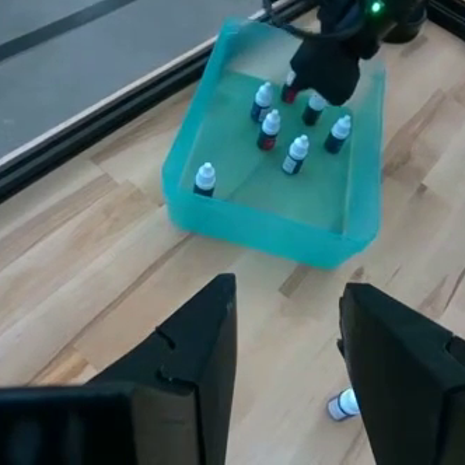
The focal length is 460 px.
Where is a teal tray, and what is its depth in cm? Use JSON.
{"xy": [300, 224], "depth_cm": 34.6}
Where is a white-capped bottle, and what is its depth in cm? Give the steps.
Location: (297, 154)
Edge pixels: (288, 174), (304, 135)
Span in the image = sqrt((304 - 288)^2 + (174 - 135)^2) = 42 px
True span ≈ 3.9 cm
Depth = focal length * true span / span in the image = 460 * 3.9 / 42 = 42.7 cm
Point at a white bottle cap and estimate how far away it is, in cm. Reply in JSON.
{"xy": [341, 129], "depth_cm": 43.4}
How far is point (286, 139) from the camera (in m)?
0.449
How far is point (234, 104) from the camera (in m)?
0.459
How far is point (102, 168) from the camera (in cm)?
39.7
